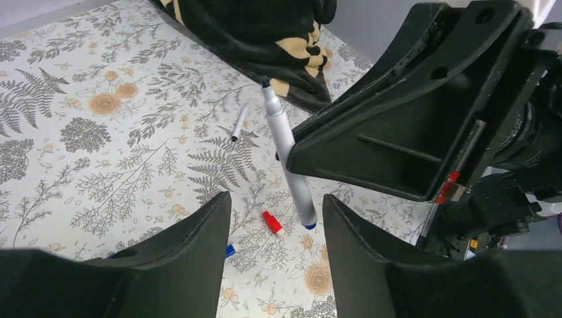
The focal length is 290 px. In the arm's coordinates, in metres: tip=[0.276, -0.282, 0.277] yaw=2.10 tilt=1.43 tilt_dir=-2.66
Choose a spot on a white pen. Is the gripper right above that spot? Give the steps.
White pen: pixel (276, 116)
Spot straight below the gripper: (278, 197)
Error right in the image ~ -0.013 m
Error up in the image ~ 0.018 m
Image right, in the arm's axes = (cos(yaw), sin(yaw)) = (cos(2.10), sin(2.10)) = (-0.505, 0.863)
Image up, in the arm's axes = (-sin(yaw), cos(yaw)) = (-0.863, -0.505)
Move = error right * image right + error up * image up = -0.013 * (-0.505, 0.863) + 0.018 * (-0.863, -0.505) = (-0.009, -0.020) m
Target = tip + move = (0.276, -0.282) + (-0.009, -0.020) = (0.267, -0.302) m
Distance to move = sqrt((-0.009)**2 + (-0.020)**2) = 0.022 m
Lined up (within 0.02 m)? 0.022 >= 0.02, so no
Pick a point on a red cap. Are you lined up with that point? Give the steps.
Red cap: pixel (274, 225)
Spot straight below the gripper: (278, 197)
Error right in the image ~ 0.067 m
Error up in the image ~ 0.073 m, after correcting for the viewing angle (in raw pixels, the point is below the landing spot)
Image right, in the arm's axes = (cos(yaw), sin(yaw)) = (cos(2.10), sin(2.10)) = (-0.505, 0.863)
Image up, in the arm's axes = (-sin(yaw), cos(yaw)) = (-0.863, -0.505)
Move = error right * image right + error up * image up = 0.067 * (-0.505, 0.863) + 0.073 * (-0.863, -0.505) = (-0.097, 0.021) m
Target = tip + move = (0.276, -0.282) + (-0.097, 0.021) = (0.179, -0.261) m
Distance to move = sqrt((-0.097)**2 + 0.021**2) = 0.099 m
Lined up (within 0.02 m)? 0.099 >= 0.02, so no
